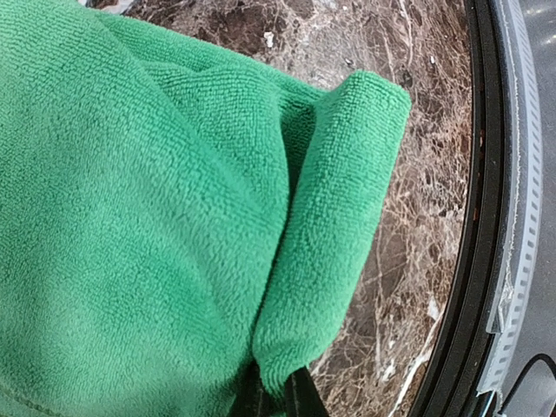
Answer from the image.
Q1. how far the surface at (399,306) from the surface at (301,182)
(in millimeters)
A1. About 91 mm apart.

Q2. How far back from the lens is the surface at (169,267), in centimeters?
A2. About 7.9 cm from the camera.

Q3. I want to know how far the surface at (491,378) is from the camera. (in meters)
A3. 0.165 m from the camera.

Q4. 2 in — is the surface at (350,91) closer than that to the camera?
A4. No

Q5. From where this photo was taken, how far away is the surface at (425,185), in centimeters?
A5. Depth: 13.8 cm.

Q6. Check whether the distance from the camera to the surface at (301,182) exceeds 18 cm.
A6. No

